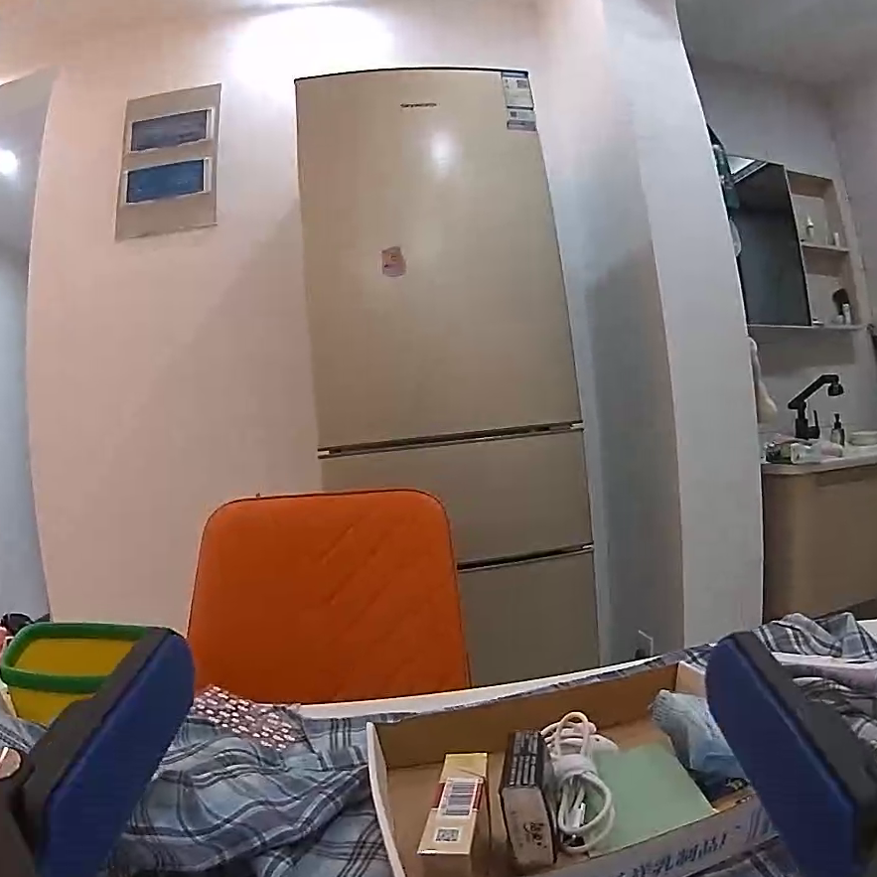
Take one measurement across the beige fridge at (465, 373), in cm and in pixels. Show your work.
Real size ≈ 49.7 cm
Edge pixels: (316, 389), (573, 362)
Size in the image = sqrt((573 - 316)^2 + (389 - 362)^2) = 258 px
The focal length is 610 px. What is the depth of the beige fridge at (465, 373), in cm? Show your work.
Depth = focal length * real size / size in the image = 610 * 49.7 / 258 = 117.5 cm
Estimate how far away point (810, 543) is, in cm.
131.7
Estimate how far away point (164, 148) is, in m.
1.521
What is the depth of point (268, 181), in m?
1.575
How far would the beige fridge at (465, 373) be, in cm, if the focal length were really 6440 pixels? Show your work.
Depth = focal length * real size / size in the image = 6440 * 49.7 / 258 = 1240.6 cm
